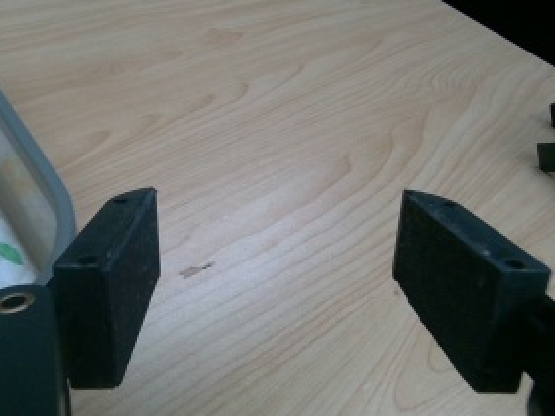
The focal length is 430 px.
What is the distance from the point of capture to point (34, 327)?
5.8 centimetres

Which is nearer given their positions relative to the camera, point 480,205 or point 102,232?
point 102,232

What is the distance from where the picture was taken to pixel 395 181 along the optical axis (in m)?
0.305

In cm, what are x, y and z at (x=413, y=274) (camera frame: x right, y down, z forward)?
(2.9, 1.4, 9.8)

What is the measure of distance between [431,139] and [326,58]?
0.117 metres

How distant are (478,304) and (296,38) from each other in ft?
1.190

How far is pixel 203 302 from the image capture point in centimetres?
21.2

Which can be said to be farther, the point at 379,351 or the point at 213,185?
the point at 213,185

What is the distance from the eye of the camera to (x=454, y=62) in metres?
0.440

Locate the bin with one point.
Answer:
(2, 157)

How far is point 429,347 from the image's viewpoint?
9.15 inches

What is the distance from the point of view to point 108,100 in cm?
28.4

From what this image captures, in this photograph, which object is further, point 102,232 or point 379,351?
point 379,351

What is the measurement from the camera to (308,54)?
382 millimetres

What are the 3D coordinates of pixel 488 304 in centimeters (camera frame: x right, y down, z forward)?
(3.4, 1.6, 7.4)

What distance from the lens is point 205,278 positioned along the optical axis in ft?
0.723

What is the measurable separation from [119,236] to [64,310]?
0.015 meters

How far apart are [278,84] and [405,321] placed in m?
0.202
